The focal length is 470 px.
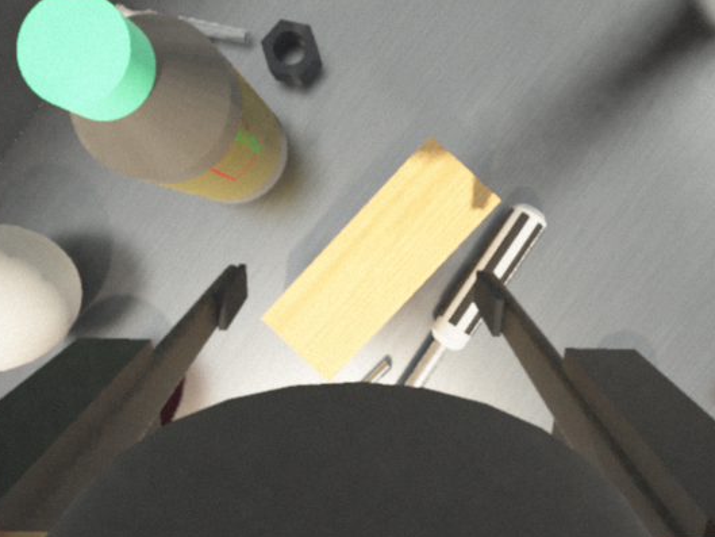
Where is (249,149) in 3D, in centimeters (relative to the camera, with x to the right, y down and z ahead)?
(-4.3, -4.7, 18.7)

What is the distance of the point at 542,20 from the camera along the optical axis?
0.753 ft

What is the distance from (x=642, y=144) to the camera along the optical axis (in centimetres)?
22.9

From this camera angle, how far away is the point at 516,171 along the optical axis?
234 mm

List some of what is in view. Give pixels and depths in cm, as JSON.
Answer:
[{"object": "nut", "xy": [285, 38], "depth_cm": 23.2}, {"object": "bottle", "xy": [153, 98], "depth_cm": 13.7}, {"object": "ball", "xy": [3, 296], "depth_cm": 19.6}, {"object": "block", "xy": [380, 259], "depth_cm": 20.3}, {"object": "screwdriver", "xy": [461, 306], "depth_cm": 22.1}]

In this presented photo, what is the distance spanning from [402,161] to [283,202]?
65 mm

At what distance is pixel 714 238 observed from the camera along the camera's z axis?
228mm

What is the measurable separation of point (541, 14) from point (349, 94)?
104 millimetres

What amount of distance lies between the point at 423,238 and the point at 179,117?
106mm

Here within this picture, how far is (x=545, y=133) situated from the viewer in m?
0.23

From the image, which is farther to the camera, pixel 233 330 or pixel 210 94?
pixel 233 330

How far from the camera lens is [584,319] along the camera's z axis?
0.23 metres

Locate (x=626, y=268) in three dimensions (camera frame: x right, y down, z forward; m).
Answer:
(0.134, 0.000, 0.232)

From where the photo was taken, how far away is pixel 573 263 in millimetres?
234

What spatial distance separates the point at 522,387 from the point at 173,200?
0.666 ft

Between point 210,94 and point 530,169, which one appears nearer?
point 210,94

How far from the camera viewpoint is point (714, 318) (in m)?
0.23
